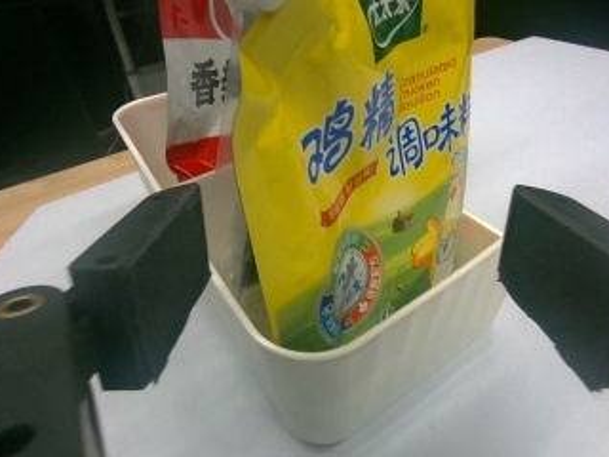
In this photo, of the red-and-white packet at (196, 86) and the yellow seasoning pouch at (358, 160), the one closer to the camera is the yellow seasoning pouch.
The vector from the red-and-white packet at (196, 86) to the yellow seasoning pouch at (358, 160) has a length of 14.2cm.
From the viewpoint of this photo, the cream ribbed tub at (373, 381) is 16.1cm away.
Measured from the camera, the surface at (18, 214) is 38.9cm away.
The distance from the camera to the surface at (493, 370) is 20.2cm.
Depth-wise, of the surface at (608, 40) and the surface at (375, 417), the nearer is the surface at (375, 417).
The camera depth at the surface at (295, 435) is 18.7cm.
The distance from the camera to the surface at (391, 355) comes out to 15.4cm.
